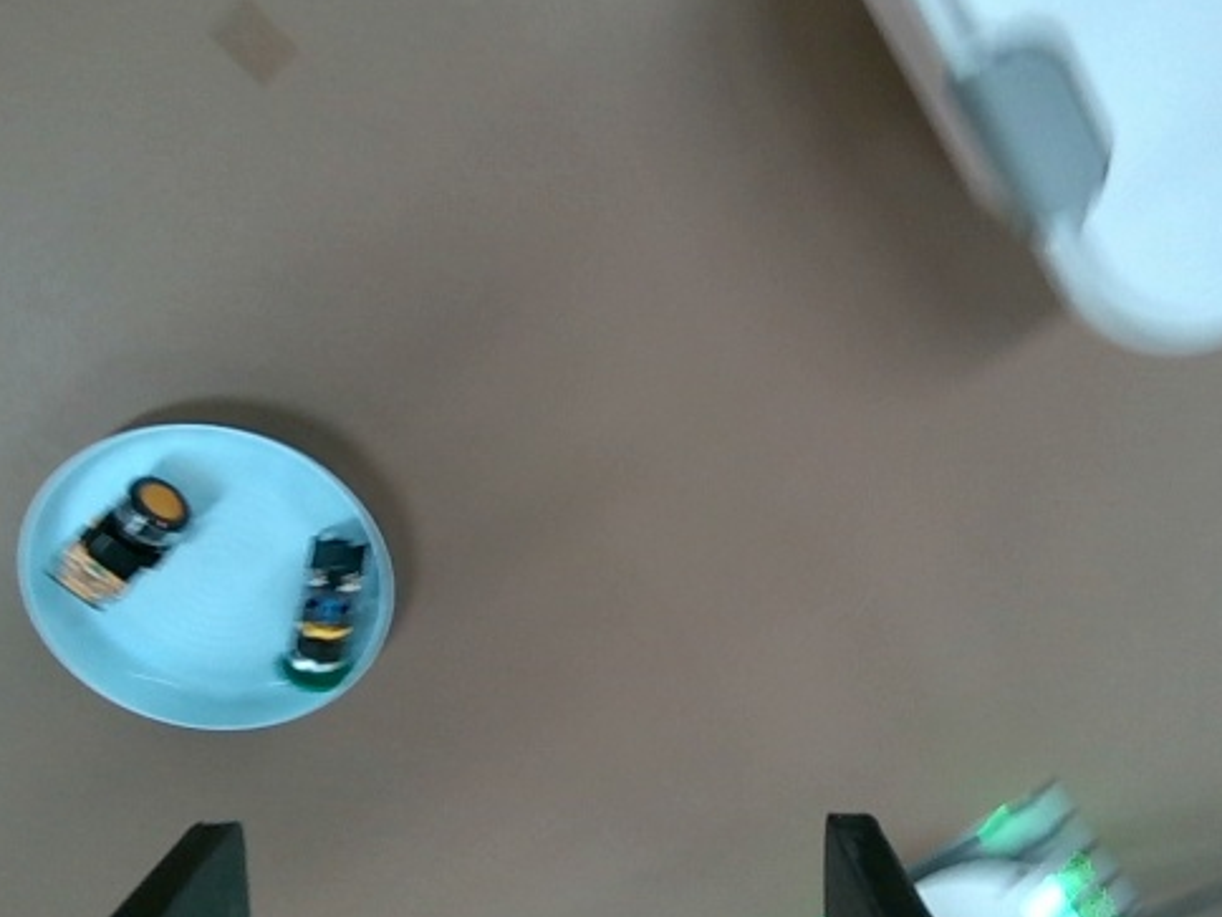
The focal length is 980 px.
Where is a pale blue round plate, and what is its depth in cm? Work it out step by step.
Position in the image: (188, 650)
Edges: (18, 577), (392, 577)
Apparent span = 392 − 18 = 374 px
Actual span ≈ 19.1 cm
Depth = focal length × actual span ÷ apparent span = 980 × 19.1 ÷ 374 = 50.0 cm
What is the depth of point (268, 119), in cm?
43.9
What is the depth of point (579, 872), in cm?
64.2
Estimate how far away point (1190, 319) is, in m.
0.358
